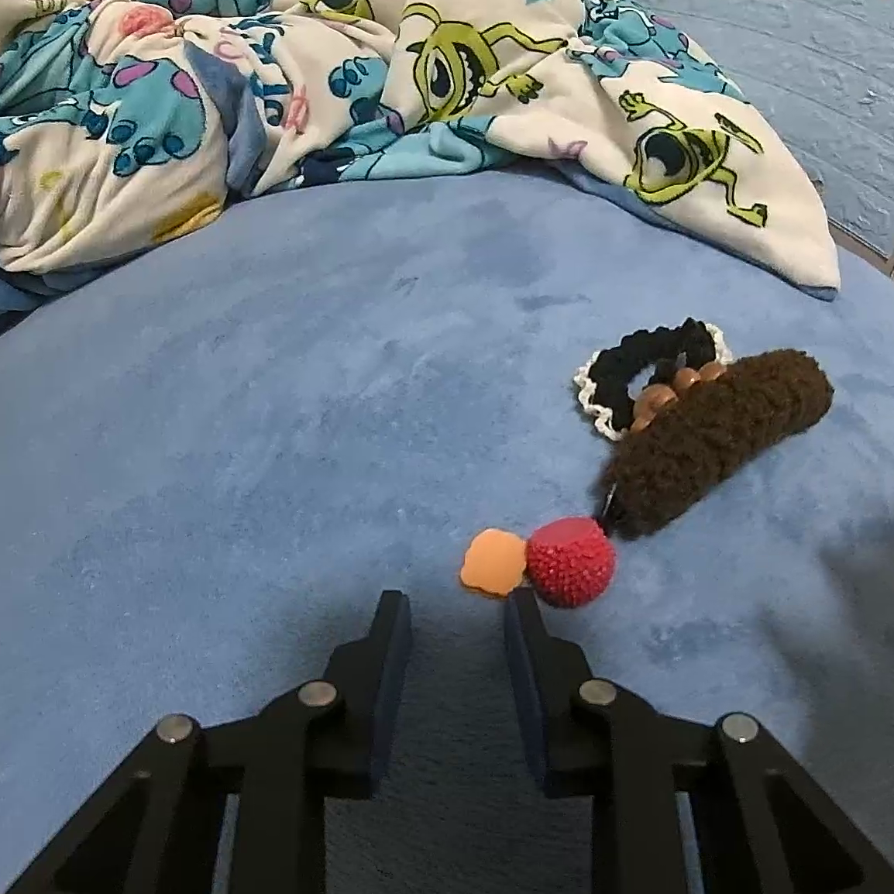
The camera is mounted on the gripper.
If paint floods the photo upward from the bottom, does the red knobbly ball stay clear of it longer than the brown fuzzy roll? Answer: No.
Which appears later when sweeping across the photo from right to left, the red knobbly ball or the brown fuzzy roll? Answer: The red knobbly ball.
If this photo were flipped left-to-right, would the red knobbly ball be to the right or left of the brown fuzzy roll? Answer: Right.
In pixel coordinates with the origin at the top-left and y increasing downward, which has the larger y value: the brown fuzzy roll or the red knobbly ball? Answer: The red knobbly ball.
